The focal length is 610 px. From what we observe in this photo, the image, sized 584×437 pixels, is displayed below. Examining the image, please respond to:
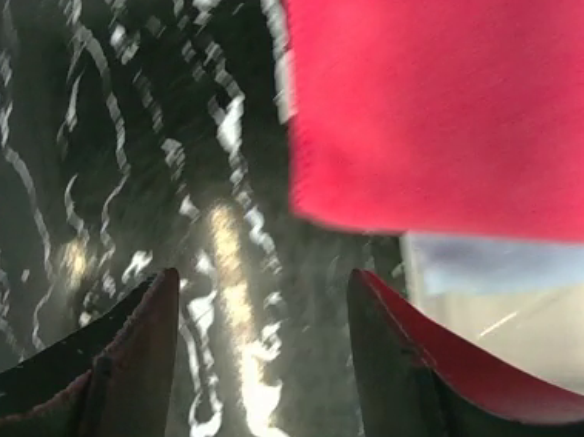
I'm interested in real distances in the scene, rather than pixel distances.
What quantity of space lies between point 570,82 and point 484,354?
0.13 metres

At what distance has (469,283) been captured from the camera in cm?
24.2

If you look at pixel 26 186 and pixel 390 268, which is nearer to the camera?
pixel 390 268

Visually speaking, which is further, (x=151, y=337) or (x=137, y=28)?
(x=137, y=28)

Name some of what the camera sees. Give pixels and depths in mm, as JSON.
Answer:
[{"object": "light blue towel", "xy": [572, 263], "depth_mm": 235}, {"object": "red-pink towel", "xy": [510, 33], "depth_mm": 195}]

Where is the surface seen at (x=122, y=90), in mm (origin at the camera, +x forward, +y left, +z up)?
(341, 97, 74)

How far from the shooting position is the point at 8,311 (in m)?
0.39

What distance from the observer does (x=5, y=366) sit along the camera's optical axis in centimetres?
39.4

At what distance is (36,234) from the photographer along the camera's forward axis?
0.37m

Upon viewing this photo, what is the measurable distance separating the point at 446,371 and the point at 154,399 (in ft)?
0.20

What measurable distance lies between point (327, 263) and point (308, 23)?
151 mm

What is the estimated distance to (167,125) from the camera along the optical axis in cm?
33.8

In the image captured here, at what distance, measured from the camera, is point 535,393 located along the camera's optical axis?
0.08 meters

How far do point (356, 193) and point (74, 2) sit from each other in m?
0.23

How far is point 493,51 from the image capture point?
0.20 metres

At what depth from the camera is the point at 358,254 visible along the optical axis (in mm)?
324

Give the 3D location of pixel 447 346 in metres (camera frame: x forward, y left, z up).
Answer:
(0.096, -0.024, -0.020)

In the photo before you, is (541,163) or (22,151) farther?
(22,151)
